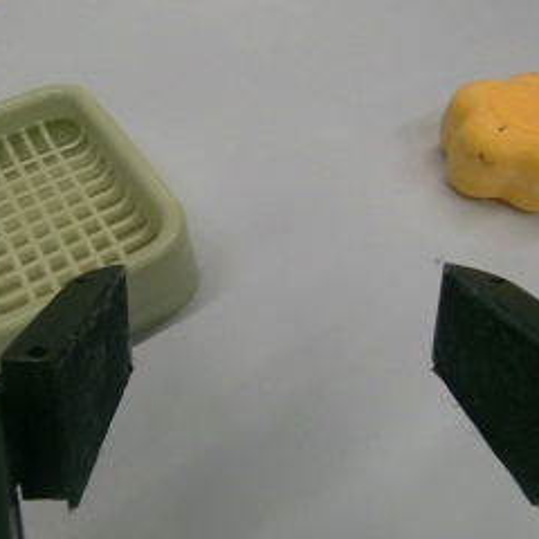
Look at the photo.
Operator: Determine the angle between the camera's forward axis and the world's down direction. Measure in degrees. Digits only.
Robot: 37
